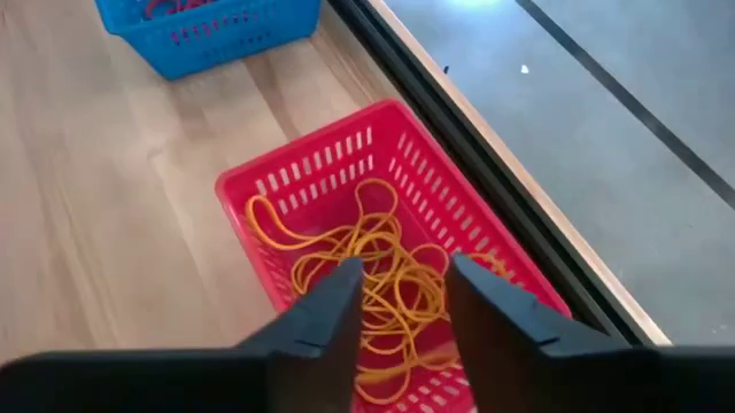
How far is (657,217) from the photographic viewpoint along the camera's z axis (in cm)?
128.4

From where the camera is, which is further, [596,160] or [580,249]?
[596,160]

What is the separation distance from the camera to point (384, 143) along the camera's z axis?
0.769ft

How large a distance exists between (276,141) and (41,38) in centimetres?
21.0

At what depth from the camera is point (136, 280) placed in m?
0.22

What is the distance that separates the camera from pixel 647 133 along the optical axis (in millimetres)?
1442

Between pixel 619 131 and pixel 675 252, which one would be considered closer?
pixel 675 252

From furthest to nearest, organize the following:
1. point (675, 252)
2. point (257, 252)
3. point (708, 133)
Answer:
point (708, 133), point (675, 252), point (257, 252)

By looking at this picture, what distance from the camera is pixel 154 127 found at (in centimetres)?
26.3

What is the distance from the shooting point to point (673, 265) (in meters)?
1.21

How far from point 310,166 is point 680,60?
208.1 cm

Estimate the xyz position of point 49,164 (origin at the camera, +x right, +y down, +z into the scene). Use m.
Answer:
(-0.216, -0.028, 0.245)

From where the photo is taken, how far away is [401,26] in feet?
1.00

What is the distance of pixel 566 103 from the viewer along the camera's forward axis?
4.837 feet

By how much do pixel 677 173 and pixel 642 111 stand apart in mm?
289

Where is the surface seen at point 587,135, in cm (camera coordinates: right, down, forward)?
(80.5, -27.0, 141.1)

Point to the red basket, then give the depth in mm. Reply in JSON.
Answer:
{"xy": [379, 218], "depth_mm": 237}

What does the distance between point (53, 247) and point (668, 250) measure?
154.8 cm
